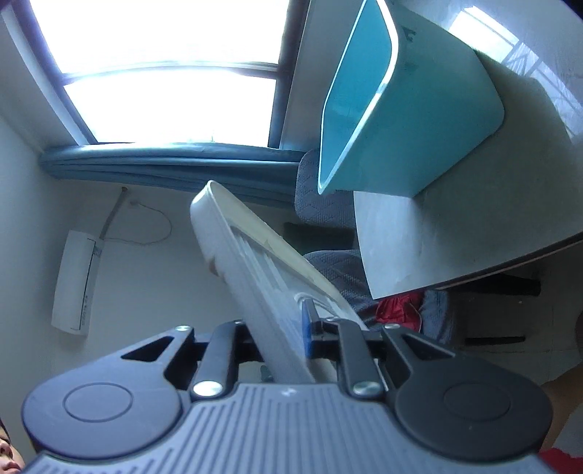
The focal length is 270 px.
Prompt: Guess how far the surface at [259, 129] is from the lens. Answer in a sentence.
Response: The camera sees the surface at [259, 129] at a depth of 1.45 m.

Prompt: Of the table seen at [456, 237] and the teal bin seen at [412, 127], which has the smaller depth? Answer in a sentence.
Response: Of the table seen at [456, 237] and the teal bin seen at [412, 127], the lower depth value goes to the teal bin.

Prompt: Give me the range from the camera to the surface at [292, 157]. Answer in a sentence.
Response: The surface at [292, 157] is at a depth of 1.40 m.

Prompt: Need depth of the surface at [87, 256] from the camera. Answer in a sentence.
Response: The camera depth at the surface at [87, 256] is 1.46 m.

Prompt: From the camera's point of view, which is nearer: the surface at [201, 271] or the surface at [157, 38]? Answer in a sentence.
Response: Between the surface at [201, 271] and the surface at [157, 38], the one more in the foreground is the surface at [157, 38].

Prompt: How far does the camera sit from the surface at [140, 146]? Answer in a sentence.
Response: In this image, the depth of the surface at [140, 146] is roughly 1.23 m.

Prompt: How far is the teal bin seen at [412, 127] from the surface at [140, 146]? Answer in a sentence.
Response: The vector from the teal bin seen at [412, 127] to the surface at [140, 146] has a length of 1.40 m.

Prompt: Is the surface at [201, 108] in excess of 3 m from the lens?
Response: no

